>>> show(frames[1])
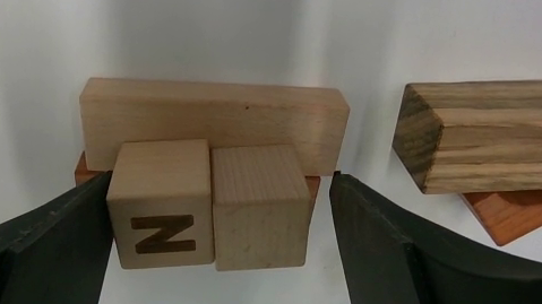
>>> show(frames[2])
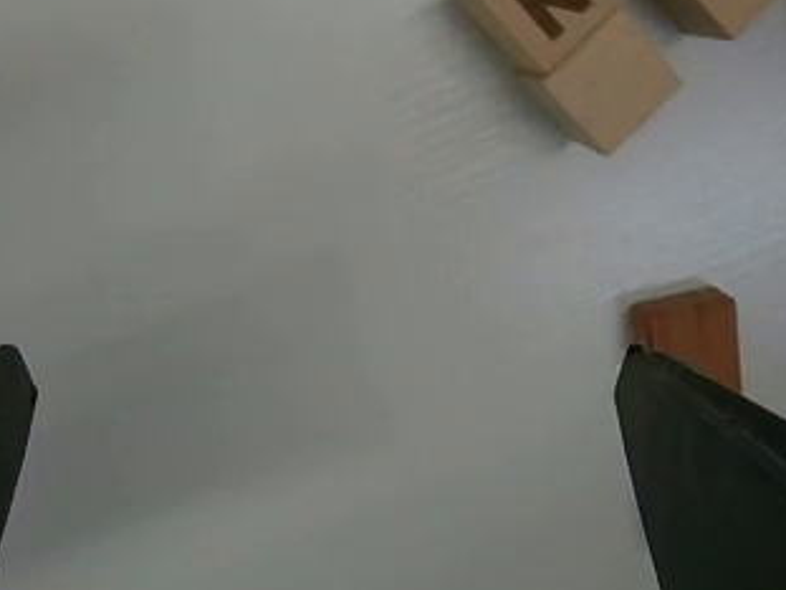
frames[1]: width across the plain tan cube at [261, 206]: 1.2 inches
